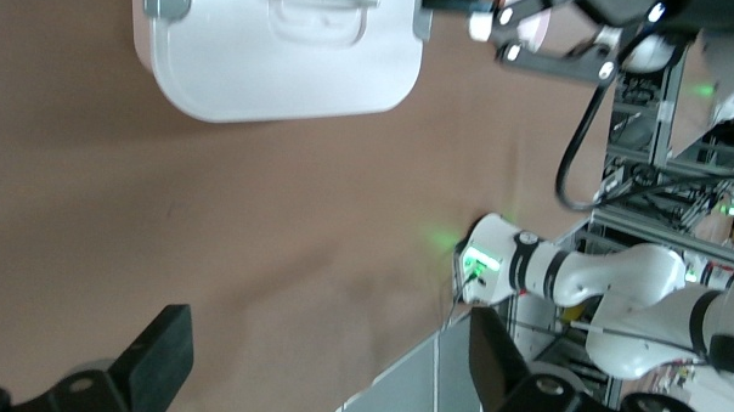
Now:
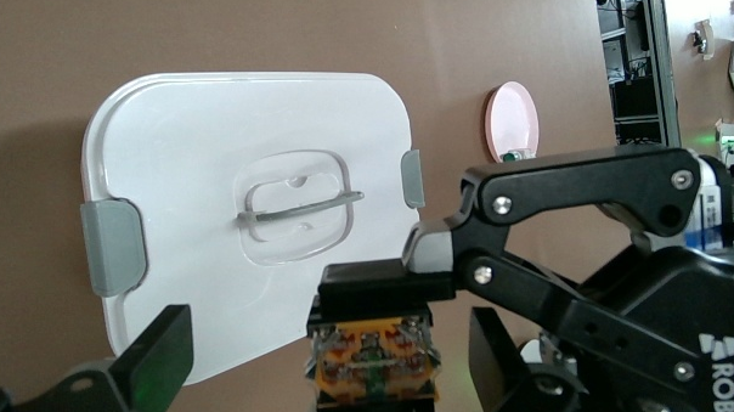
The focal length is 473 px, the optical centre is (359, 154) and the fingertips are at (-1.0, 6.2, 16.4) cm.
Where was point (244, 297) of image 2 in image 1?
[263, 62]
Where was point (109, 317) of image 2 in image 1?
[154, 43]
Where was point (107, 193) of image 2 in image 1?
out of view
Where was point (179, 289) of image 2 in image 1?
[212, 34]
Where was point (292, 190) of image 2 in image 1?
out of view
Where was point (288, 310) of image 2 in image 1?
[294, 89]
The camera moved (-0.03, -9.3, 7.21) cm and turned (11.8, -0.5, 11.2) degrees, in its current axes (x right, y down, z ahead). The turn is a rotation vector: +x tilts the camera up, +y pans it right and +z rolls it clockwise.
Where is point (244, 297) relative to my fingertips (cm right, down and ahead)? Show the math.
In image 1: (263, 62)
Lens distortion: small
Without the rotation = (263, 62) rotated by (-11.8, 0.5, -11.2) degrees = (262, 180)
Disparity in y = 180 - 297 = -117 px
Pixels from centre = 180 - 154 = 26 px
Depth = (focal length * move down - pixels from centre * move ahead) / disparity = (473 * (-9.3) - 26 * 7.21) / (-117) = (-4398.9 - 187.46) / (-117) = -4586.36 / (-117) = 39.2 cm
Right of the camera = (x - centre x) * depth / focal length = (244 - 359) * 39.2 / 473 = -9.5 cm
Down from the camera = (y - centre y) * depth / focal length = (297 - 154) * 39.2 / 473 = 11.9 cm
Offset = (right, down, depth) - fingertips = (-9.5, 11.9, 39.2) - (-1.0, 6.2, 16.4) = (-8.5, 5.7, 22.8) cm
If I closed now, would that point be between the fingertips? no
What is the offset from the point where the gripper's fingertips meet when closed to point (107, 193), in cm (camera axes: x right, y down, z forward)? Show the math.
In image 1: out of view, so can't triangulate
Depth ≈ 31.8 cm
Right of the camera ≈ -17.1 cm
Down from the camera ≈ 2.7 cm
Offset = (right, down, depth) - fingertips = (-17.1, 2.7, 31.8) - (-1.0, 6.2, 16.4) = (-16.1, -3.5, 15.4) cm
If I closed now, would that point be between the fingertips? no
